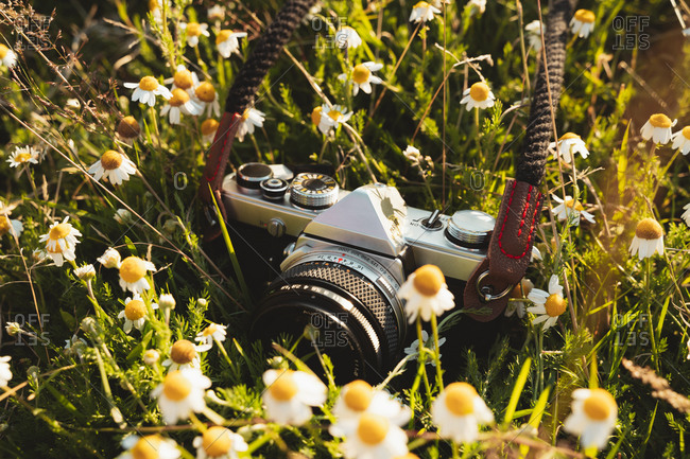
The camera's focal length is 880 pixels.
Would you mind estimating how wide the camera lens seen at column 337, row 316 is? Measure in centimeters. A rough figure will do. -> 7
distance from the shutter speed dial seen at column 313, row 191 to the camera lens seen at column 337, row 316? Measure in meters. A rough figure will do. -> 0.08
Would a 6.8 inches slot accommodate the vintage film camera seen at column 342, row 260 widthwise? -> yes
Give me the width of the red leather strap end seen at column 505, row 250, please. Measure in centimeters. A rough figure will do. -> 2
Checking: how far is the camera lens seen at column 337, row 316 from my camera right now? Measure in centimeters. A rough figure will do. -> 40
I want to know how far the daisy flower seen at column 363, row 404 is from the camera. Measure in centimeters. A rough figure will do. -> 32
